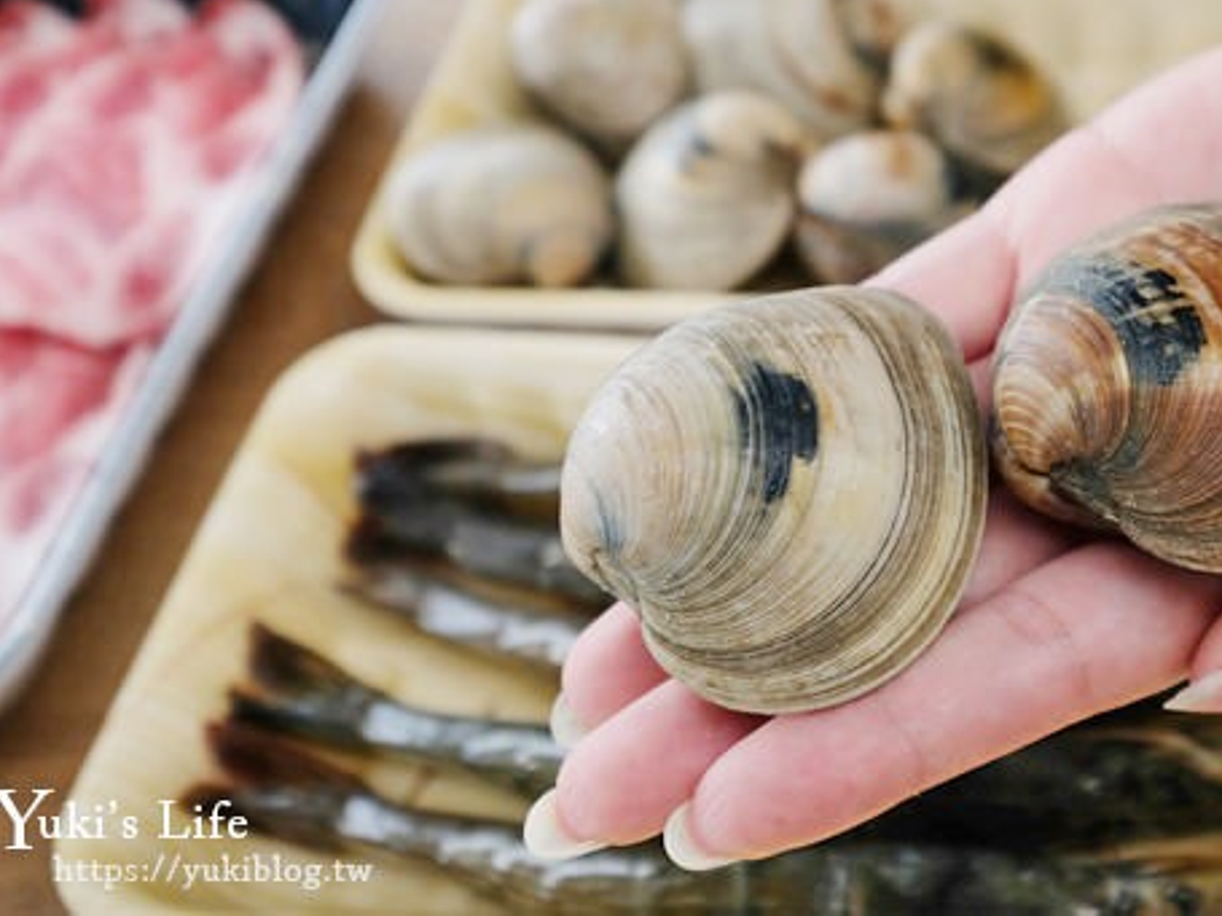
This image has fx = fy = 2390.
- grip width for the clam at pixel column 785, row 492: 6.2 cm
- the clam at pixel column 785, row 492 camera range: 34.0 cm
